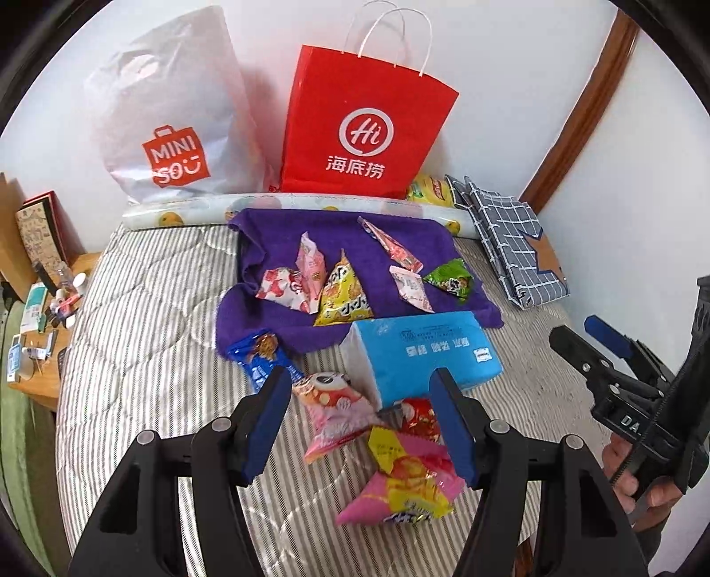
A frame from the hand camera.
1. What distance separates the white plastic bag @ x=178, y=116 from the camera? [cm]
22.1
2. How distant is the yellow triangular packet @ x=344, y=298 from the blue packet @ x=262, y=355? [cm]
10.5
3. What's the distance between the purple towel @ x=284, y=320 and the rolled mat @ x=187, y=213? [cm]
22.1
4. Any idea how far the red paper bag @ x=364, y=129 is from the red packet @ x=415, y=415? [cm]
38.6
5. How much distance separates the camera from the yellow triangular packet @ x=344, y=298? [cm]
28.8
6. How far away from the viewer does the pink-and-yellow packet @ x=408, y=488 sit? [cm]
17.1
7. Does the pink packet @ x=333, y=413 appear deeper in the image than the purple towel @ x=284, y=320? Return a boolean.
false
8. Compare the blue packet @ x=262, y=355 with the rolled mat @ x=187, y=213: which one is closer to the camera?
blue packet
